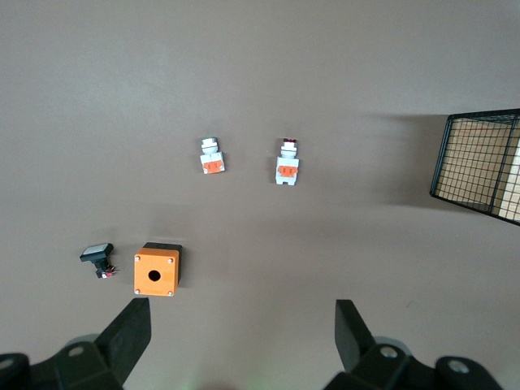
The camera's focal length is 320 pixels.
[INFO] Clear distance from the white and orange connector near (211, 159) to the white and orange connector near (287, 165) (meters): 0.092
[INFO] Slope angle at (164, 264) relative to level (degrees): 1
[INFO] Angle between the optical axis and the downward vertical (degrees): 12
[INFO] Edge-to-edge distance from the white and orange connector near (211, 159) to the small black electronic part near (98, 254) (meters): 0.233
